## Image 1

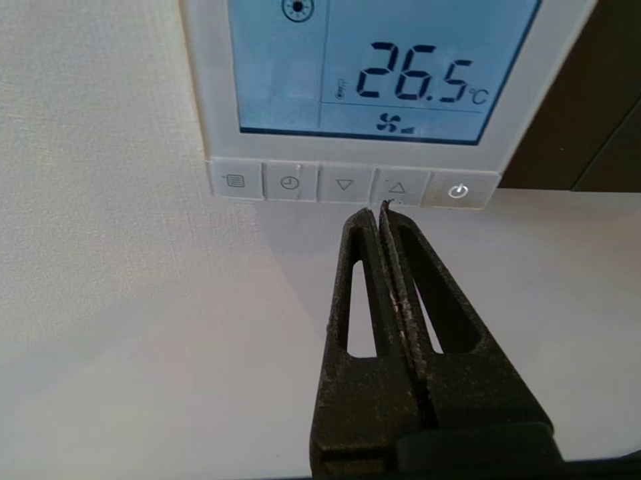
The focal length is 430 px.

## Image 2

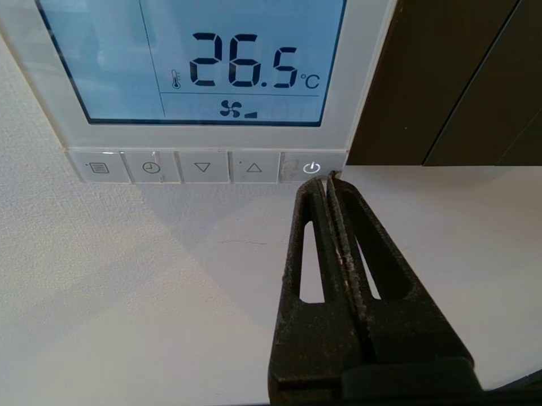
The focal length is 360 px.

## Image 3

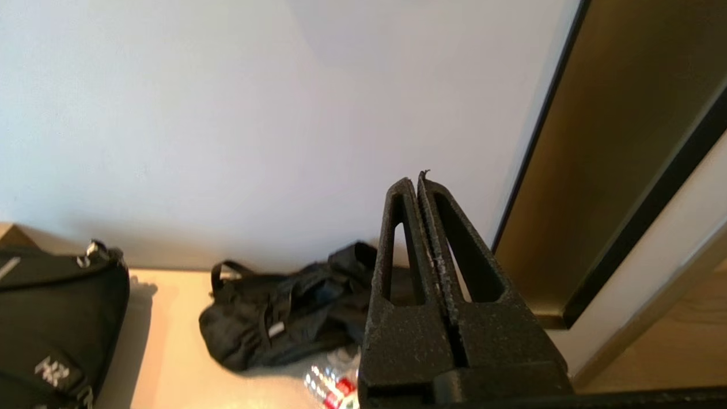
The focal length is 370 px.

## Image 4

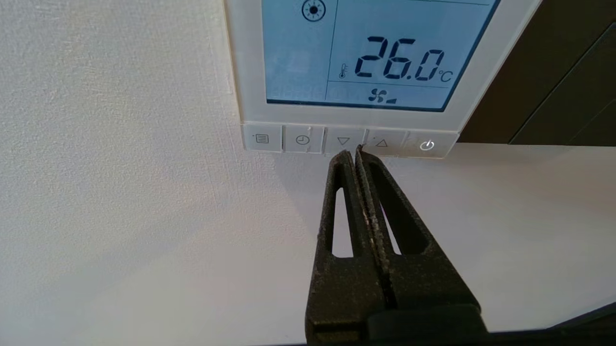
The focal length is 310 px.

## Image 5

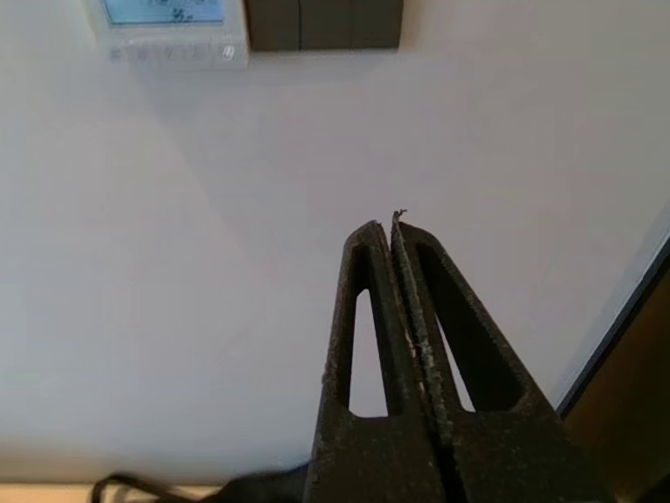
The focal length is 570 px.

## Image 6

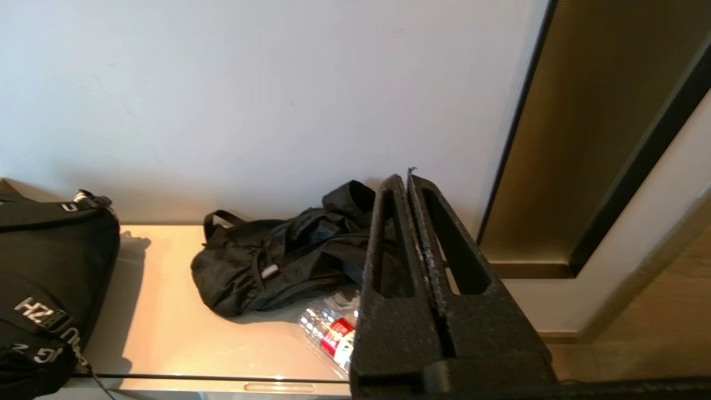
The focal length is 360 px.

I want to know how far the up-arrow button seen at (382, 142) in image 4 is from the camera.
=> 11.9 centimetres
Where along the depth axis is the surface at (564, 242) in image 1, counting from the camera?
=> 17.8 centimetres
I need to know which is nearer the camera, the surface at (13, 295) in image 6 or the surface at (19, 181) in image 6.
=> the surface at (13, 295) in image 6
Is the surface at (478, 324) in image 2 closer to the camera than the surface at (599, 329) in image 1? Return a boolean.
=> false
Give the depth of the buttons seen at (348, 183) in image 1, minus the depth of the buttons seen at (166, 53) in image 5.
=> -20.4 centimetres
